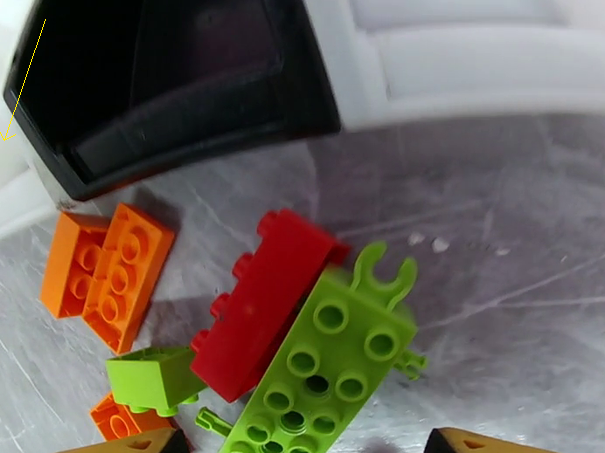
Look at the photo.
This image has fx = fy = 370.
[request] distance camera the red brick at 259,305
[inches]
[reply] About 4.4 in.
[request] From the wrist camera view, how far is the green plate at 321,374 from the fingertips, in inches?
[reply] About 0.9 in.
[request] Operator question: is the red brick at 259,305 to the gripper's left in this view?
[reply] Yep.
